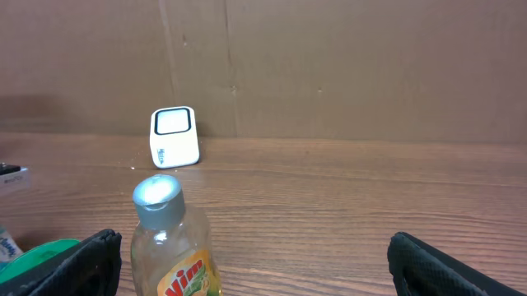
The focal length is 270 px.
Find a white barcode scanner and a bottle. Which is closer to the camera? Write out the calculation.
White barcode scanner: pixel (174, 148), depth ≈ 51.1 cm
Bottle: pixel (174, 270), depth ≈ 17.8 cm
Depths: 17.8 < 51.1
Answer: bottle
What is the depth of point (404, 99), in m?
0.553
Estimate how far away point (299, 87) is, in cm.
58.1
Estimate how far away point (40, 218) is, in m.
0.404
